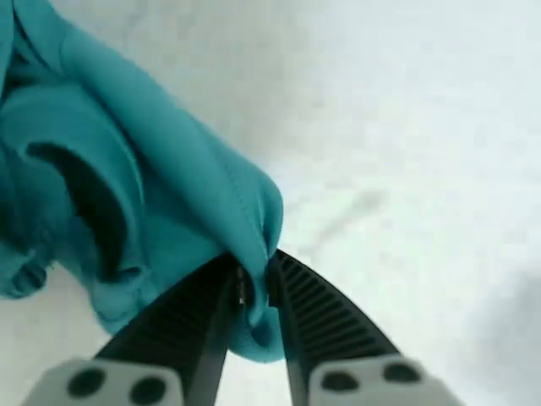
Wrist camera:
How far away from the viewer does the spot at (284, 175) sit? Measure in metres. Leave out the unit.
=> 0.169
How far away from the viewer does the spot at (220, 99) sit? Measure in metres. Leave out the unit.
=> 0.164
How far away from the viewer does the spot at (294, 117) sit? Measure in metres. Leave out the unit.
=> 0.164
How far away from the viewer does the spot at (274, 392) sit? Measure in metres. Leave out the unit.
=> 0.193
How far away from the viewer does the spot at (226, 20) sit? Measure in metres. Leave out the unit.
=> 0.158
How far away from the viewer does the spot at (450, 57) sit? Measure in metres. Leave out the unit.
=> 0.159
